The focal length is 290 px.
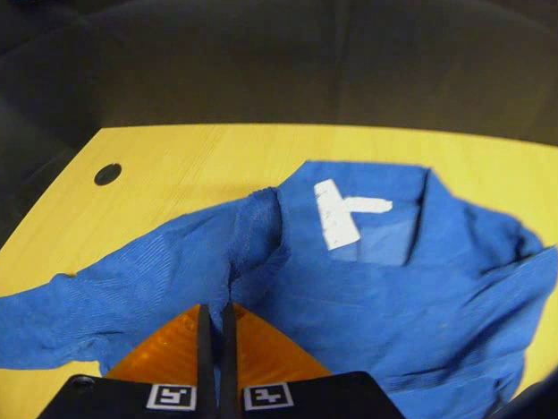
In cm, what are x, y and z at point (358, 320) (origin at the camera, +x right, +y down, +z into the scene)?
(7.3, 10.7, 22.5)

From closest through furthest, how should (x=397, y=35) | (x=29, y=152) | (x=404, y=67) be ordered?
(x=397, y=35)
(x=404, y=67)
(x=29, y=152)

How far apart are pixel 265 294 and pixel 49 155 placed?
713 mm

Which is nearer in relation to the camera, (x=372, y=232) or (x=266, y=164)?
(x=372, y=232)

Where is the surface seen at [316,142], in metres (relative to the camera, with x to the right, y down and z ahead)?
(0.056, -0.105, 0.399)

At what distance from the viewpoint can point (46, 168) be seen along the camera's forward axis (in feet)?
1.902

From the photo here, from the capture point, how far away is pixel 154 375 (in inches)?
2.79

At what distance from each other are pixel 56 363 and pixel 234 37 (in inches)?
19.16

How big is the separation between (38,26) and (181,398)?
1.703 feet

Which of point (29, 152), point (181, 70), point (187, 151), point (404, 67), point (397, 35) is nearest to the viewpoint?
point (397, 35)

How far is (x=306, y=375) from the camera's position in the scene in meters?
0.079

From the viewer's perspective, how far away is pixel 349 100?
1.195 ft

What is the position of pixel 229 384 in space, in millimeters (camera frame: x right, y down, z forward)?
(-11, 61, 72)

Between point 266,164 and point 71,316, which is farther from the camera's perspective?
point 266,164

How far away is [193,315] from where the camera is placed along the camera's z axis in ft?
0.392

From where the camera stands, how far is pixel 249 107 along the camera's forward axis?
405 millimetres

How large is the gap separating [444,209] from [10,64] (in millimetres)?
740

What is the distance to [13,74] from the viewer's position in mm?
315

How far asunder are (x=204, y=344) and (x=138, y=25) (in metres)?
0.391

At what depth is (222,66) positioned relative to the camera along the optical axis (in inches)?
13.01

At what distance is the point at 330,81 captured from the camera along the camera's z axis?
0.336 m

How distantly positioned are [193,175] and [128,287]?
0.639 feet

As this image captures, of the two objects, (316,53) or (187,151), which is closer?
(316,53)
